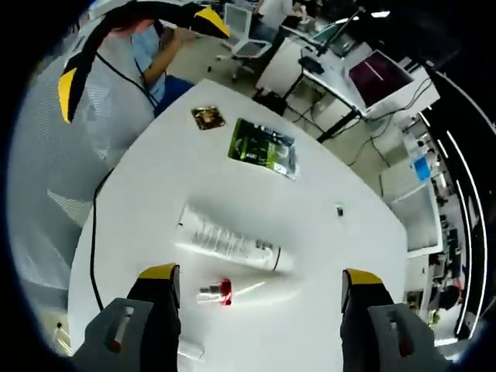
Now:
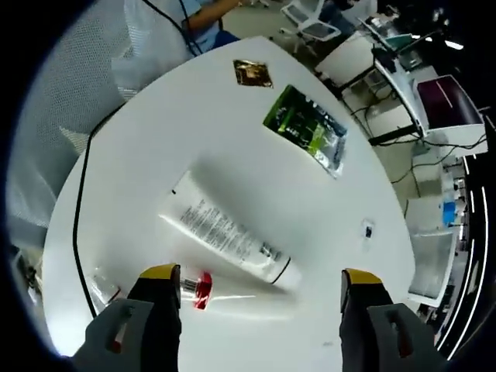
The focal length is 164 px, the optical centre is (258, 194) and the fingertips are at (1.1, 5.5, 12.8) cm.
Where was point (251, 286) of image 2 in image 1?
[260, 278]
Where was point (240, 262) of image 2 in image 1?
[244, 260]
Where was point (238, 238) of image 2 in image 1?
[237, 243]
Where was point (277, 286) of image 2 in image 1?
[278, 271]
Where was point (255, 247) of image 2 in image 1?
[252, 246]
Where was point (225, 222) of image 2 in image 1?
[225, 234]
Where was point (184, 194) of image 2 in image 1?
[189, 224]
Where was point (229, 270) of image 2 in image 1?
[239, 270]
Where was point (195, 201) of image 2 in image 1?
[199, 225]
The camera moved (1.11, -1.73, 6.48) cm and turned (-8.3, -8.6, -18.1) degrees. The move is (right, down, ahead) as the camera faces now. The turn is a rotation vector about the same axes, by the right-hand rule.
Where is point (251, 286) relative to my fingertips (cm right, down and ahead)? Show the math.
Same point in image 1: (260, 278)
Lens distortion: significant, but it mostly cancels in the depth
With the camera's turn undone = (260, 278) rotated by (8.3, 8.6, 18.1) degrees = (262, 251)
Parallax in y = 251 - 286 = -35 px
Pixels from centre = 251 - 194 = 57 px
Depth = (focal length * move down - pixels from centre * move ahead) / parallax = (164 * (-1.73) - 57 * 6.48) / (-35) = (-283.72 - 369.36) / (-35) = -653.08 / (-35) = 18.7 cm
Right of the camera: about -0.9 cm
Down from the camera: about 11.8 cm
Offset = (right, down, depth) - fingertips = (-0.9, 11.8, 18.7) - (1.1, 5.5, 12.8) = (-2.0, 6.3, 5.9) cm
Between the fingers? no
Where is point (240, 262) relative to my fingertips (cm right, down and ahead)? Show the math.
Same point in image 1: (244, 260)
Lens distortion: small
With the camera's turn undone = (244, 260) rotated by (8.3, 8.6, 18.1) degrees = (253, 230)
Parallax in y = 230 - 262 = -32 px
Pixels from centre = 230 - 194 = 36 px
Depth = (focal length * move down - pixels from centre * move ahead) / parallax = (164 * (-1.73) - 36 * 6.48) / (-32) = (-283.72 - 233.28) / (-32) = -517 / (-32) = 16.2 cm
Right of the camera: about -1.8 cm
Down from the camera: about 7.1 cm
Offset = (right, down, depth) - fingertips = (-1.8, 7.1, 16.2) - (1.1, 5.5, 12.8) = (-2.9, 1.6, 3.4) cm
Between the fingers? no
